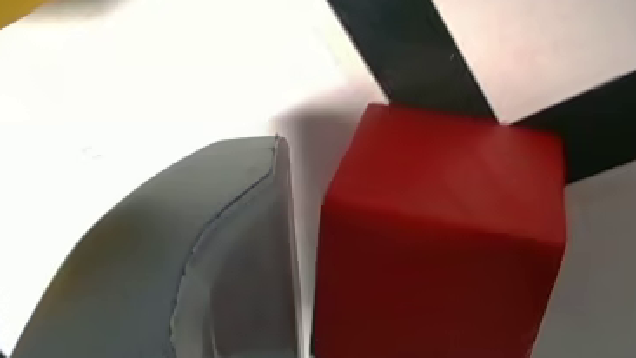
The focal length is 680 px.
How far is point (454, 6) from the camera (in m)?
0.129
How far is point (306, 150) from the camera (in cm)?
15.7
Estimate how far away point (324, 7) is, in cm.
13.7
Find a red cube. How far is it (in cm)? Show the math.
Position in the image: (438, 247)
Edge pixels: (320, 220), (556, 277)
Size in pixels = sqrt((556 - 320)^2 + (277 - 220)^2) = 243 px
Physical size ≈ 3.8 cm
Distance from the camera = focal length * physical size / size in pixels = 680 * 3.8 / 243 = 10.6 cm
